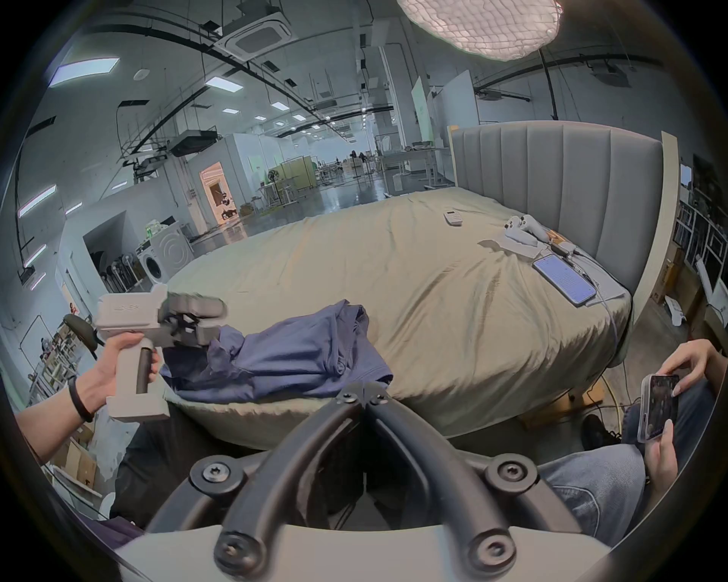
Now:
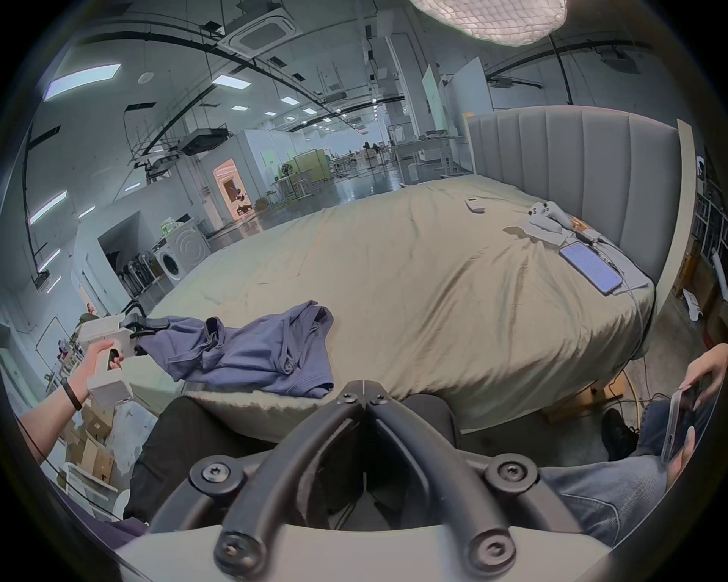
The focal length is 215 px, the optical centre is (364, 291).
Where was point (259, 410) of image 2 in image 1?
[236, 415]
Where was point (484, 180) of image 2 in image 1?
[465, 193]
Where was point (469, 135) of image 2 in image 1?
[452, 147]
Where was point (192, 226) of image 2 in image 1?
[177, 229]
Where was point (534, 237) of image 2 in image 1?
[508, 250]
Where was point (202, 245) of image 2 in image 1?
[186, 249]
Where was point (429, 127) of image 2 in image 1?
[416, 138]
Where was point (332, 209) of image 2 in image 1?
[315, 218]
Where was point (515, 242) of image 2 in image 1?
[488, 255]
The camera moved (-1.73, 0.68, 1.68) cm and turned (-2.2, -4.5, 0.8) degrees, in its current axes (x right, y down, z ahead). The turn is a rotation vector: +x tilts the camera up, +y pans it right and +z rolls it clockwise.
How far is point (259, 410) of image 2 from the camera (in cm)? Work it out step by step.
In image 1: (236, 415)
Lens distortion: too large to triangulate
Estimated depth ≈ 28.3 cm
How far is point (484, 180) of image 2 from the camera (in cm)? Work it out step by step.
In image 1: (465, 193)
Lens distortion: too large to triangulate
Estimated depth ≈ 86.9 cm
